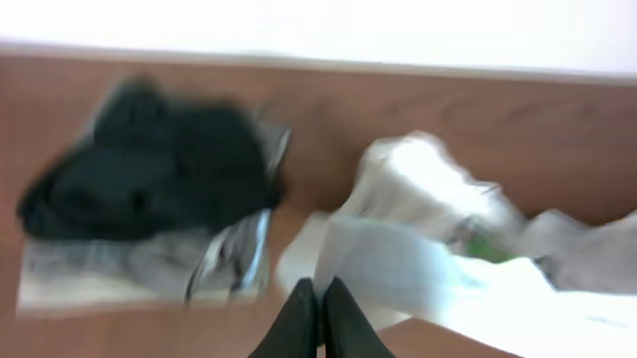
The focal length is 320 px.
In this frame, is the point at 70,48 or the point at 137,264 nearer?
the point at 137,264

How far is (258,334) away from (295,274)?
80 millimetres

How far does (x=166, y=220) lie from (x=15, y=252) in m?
0.26

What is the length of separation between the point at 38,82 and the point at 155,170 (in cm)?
40.8

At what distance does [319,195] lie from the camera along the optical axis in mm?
459

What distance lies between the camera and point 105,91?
517 millimetres

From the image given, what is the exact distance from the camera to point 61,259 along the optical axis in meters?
0.34

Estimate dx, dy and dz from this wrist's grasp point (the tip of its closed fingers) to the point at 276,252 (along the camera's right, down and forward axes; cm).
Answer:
(-5.7, 6.1, 32.7)

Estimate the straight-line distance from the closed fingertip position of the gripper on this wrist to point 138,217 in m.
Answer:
0.27

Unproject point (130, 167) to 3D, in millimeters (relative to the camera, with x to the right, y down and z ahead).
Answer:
(-173, -11, 293)

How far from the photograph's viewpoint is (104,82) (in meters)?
0.53

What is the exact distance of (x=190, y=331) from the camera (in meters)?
0.38

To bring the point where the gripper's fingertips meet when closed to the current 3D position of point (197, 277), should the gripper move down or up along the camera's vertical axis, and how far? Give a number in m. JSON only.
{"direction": "down", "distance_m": 0.072}

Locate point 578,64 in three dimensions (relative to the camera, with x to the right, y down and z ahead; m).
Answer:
(0.442, -0.198, 0.549)

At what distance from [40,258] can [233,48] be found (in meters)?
0.40

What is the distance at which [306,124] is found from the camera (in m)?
0.51

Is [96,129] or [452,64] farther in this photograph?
[452,64]

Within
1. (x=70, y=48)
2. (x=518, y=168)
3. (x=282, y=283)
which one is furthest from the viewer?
(x=70, y=48)

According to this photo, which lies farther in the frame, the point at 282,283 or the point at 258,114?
the point at 258,114

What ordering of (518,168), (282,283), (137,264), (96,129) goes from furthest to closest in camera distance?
(518,168)
(282,283)
(137,264)
(96,129)

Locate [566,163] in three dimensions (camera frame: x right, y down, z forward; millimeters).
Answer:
(382, -25, 497)

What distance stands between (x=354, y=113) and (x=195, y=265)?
32.7 cm

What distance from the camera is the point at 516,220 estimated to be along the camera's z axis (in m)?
0.44

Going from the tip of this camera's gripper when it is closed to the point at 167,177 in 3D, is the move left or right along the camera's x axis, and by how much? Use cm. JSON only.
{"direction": "left", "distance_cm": 14.2}

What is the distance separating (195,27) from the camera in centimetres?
51.7

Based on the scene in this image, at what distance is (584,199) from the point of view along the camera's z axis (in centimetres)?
47.2

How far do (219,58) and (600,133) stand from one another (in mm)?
649
